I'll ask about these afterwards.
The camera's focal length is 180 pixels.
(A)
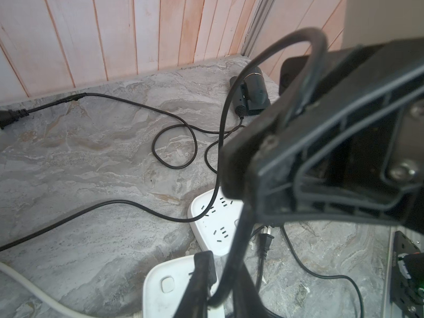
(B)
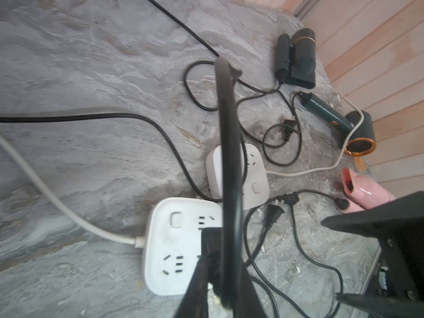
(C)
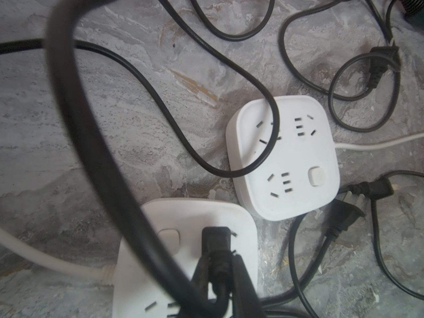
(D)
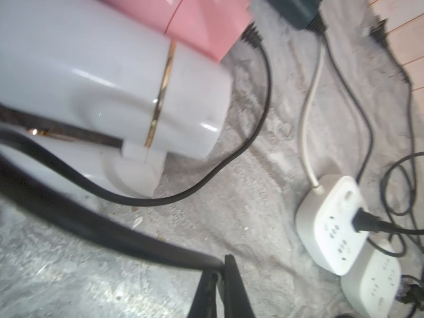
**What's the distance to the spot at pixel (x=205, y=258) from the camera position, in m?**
0.094

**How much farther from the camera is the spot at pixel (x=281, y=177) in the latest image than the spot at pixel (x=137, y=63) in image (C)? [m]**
0.052

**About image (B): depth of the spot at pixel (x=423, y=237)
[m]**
0.133

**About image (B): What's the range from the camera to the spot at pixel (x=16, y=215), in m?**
0.173

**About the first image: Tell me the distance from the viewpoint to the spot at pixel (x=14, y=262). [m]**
0.217

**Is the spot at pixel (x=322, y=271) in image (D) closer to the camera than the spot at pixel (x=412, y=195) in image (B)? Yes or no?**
No

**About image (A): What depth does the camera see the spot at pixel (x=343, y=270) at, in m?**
0.344

